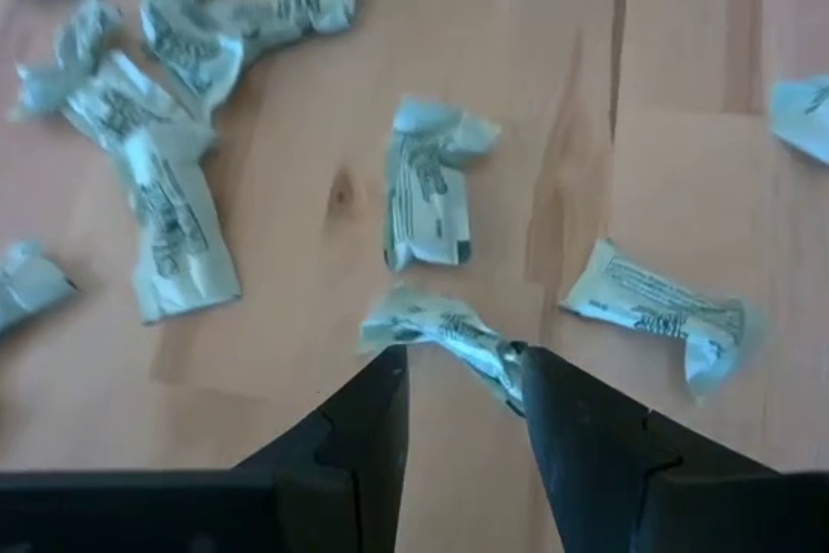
[request] What is the Euclidean distance from the gripper fingertips to the packet at (442, 137)?
[reply] 8 centimetres.
